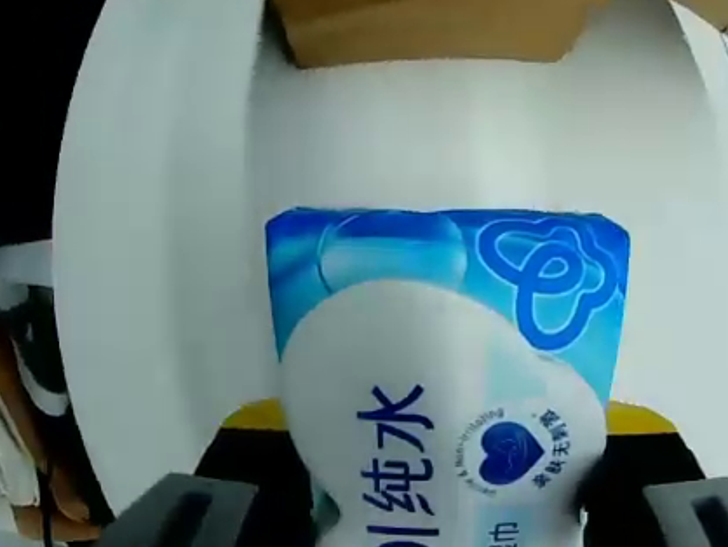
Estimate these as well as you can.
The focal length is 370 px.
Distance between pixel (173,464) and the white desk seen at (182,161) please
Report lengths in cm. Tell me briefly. 18.7 cm
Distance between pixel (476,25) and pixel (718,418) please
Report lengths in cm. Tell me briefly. 32.0 cm
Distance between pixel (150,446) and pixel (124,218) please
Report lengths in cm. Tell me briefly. 14.5 cm
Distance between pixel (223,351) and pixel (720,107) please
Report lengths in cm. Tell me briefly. 39.1 cm
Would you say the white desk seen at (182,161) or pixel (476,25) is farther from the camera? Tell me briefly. Probably the white desk seen at (182,161).
